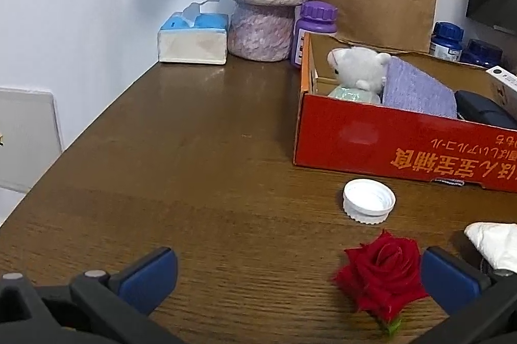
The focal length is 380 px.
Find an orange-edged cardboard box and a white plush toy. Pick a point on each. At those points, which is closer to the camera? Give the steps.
Orange-edged cardboard box: pixel (340, 135), depth ≈ 31.5 cm
White plush toy: pixel (360, 68), depth ≈ 36.4 cm
Compare the depths: 31.5 < 36.4
Answer: orange-edged cardboard box
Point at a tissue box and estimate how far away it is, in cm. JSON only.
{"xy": [184, 41], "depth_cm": 50.9}
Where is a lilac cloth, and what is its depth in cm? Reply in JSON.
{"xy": [411, 88], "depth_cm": 38.6}
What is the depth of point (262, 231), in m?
0.26
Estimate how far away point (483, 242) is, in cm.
24.5
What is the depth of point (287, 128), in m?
0.40
